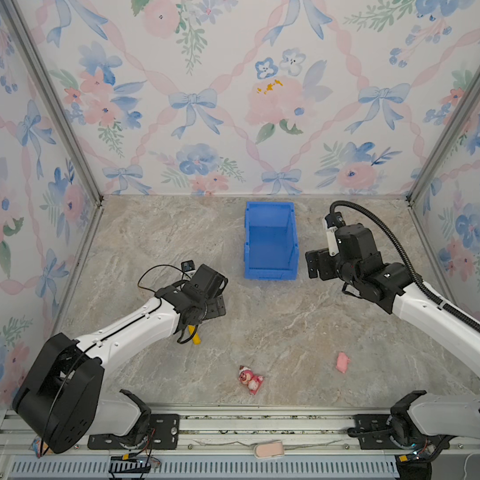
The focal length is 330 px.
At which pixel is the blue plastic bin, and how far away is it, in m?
(265, 222), 1.112 m
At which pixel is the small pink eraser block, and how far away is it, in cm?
(342, 361), 83.7 cm
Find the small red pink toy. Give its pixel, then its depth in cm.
(253, 381), 79.5 cm
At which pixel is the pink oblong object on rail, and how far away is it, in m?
(269, 450), 0.713 m
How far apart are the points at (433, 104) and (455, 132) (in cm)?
11.8
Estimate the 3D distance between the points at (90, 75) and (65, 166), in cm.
30.7
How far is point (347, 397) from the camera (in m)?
0.81
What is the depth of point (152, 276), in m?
1.02
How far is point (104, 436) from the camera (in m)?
0.75
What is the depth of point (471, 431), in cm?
52.1
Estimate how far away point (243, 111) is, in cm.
100.4
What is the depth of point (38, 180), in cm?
91.2
